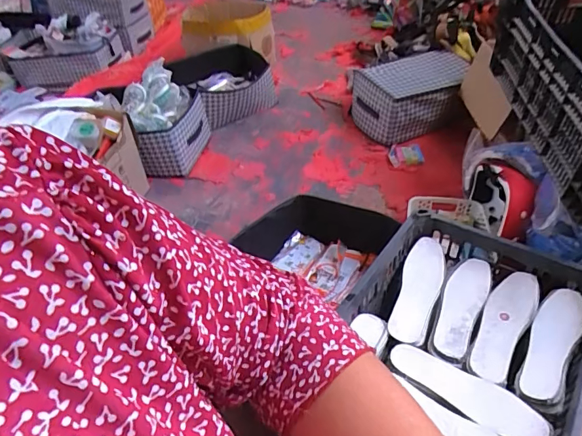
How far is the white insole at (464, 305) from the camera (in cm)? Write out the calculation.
Opposite edges: (478, 259), (441, 358)
Real size ≈ 18.1 cm
Size in the image = √((478 - 441)² + (358 - 259)²) = 106 px
Focal length ≈ 450 px
Distance = focal length · real size / size in the image = 450 · 18.1 / 106 = 76.8 cm
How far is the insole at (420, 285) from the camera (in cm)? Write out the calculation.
Opposite edges: (433, 238), (404, 343)
Real size ≈ 19.3 cm
Size in the image = √((433 - 404)² + (343 - 238)²) = 109 px
Distance = focal length · real size / size in the image = 450 · 19.3 / 109 = 79.7 cm
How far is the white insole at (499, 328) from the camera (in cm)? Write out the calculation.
Opposite edges: (525, 272), (482, 377)
Real size ≈ 18.6 cm
Size in the image = √((525 - 482)² + (377 - 272)²) = 113 px
Distance = focal length · real size / size in the image = 450 · 18.6 / 113 = 74.1 cm
